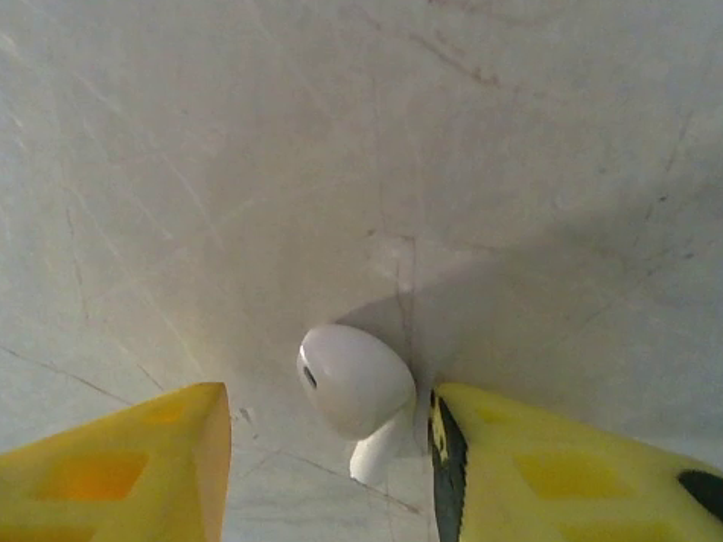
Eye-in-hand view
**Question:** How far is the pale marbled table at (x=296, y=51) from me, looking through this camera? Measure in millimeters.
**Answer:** 71 millimeters from the camera.

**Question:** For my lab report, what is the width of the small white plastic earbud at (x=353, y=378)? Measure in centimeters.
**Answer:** It measures about 1.4 centimeters.

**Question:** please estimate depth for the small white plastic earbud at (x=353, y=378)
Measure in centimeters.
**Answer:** 8.6 centimeters from the camera.

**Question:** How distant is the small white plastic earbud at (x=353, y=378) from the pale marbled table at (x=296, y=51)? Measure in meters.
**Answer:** 0.047 meters or so.

